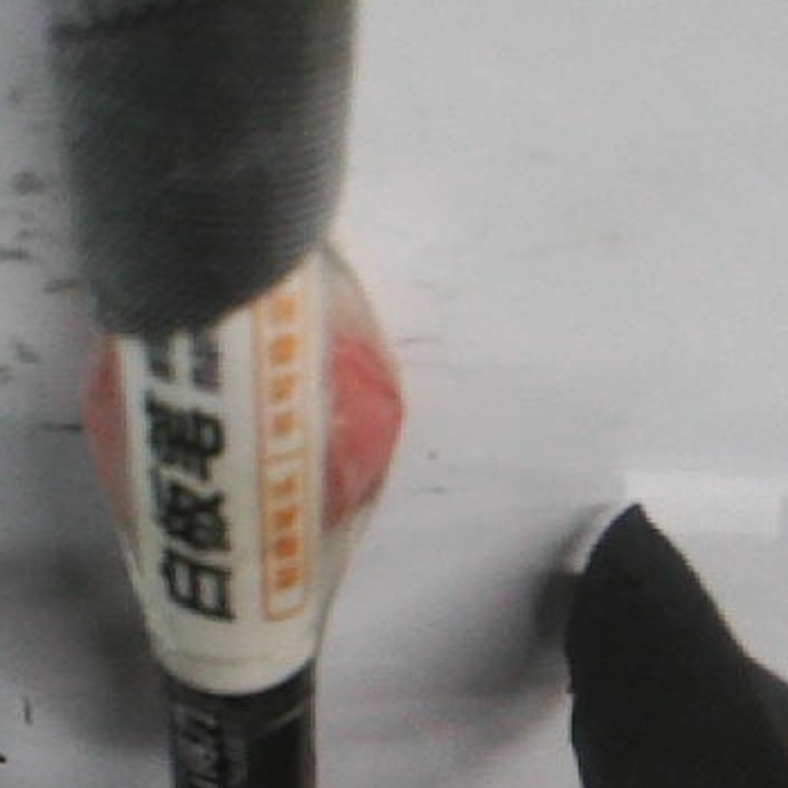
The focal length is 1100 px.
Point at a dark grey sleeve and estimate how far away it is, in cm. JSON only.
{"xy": [201, 34], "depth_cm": 7.2}
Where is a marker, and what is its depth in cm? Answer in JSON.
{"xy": [246, 431], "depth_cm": 8.4}
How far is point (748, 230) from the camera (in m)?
0.103
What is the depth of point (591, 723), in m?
0.114
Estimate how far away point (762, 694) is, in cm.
8.6
